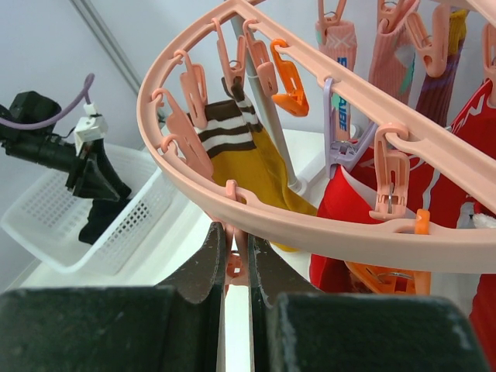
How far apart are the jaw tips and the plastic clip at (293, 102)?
approximately 11.6 cm
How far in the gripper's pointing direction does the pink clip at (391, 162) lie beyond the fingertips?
approximately 2.5 cm
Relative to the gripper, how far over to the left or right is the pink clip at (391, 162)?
7.5 cm right
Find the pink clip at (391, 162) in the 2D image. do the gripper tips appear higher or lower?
lower
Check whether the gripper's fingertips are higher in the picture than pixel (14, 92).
no
